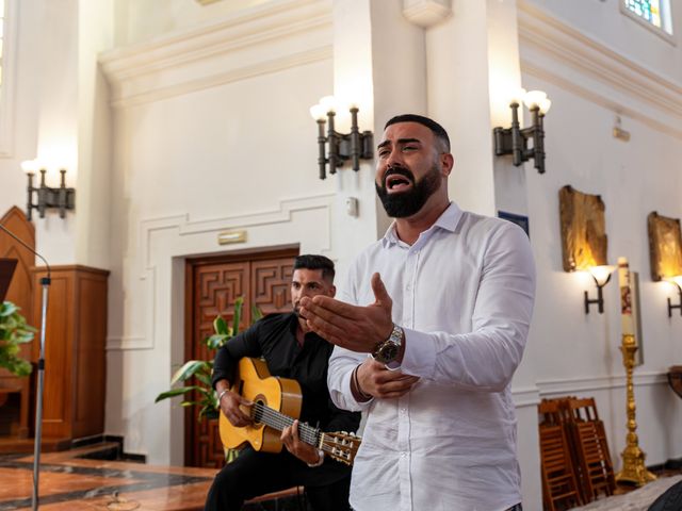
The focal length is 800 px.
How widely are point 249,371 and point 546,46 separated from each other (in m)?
4.39

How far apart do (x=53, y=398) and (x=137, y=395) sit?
805mm

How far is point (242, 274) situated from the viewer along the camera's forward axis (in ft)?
25.0

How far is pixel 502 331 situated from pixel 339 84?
459 centimetres

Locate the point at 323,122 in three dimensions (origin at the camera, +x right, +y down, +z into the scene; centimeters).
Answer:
(-13, -100, 601)

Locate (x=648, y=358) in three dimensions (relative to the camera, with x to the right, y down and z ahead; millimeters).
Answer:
(3068, 1026, 7996)

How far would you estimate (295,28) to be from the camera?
717cm

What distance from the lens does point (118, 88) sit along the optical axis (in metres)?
8.44

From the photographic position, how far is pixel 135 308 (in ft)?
26.5

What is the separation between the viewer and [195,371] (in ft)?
21.0

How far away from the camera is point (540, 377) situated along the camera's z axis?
21.8 feet

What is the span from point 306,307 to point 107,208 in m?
7.24

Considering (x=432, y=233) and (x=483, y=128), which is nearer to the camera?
(x=432, y=233)

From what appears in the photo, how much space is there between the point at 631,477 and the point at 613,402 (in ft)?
2.36

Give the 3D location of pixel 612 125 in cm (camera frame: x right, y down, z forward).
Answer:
(272, -131, 803)

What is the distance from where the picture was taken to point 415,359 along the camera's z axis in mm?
1597

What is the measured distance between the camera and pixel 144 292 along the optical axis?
803 cm

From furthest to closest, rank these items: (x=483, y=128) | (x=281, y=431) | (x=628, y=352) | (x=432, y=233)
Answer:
(x=628, y=352)
(x=483, y=128)
(x=281, y=431)
(x=432, y=233)

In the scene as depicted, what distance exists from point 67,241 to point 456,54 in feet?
14.2

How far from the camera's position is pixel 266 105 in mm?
7375

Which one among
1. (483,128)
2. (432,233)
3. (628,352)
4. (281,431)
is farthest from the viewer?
(628,352)

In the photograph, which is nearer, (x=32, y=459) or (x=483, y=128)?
(x=483, y=128)

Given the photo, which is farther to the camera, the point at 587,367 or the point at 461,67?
the point at 587,367
